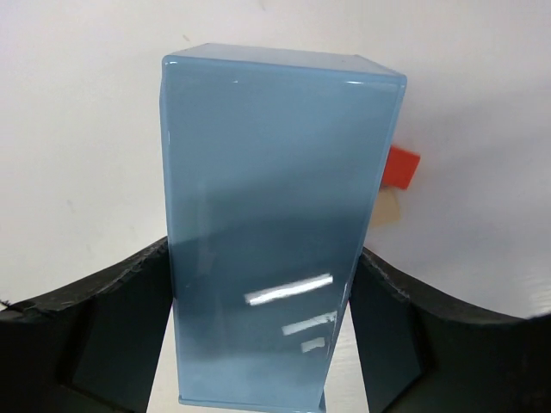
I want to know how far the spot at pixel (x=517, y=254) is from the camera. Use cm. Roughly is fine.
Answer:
28 cm
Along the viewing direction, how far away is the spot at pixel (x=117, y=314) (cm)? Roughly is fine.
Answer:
9 cm
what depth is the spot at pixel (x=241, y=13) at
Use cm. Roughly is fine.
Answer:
32 cm
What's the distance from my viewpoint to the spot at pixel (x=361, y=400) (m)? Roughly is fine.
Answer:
0.32 m
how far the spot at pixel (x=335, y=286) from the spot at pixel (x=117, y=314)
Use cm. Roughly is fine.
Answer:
8 cm
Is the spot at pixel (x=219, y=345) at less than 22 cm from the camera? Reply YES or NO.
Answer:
YES
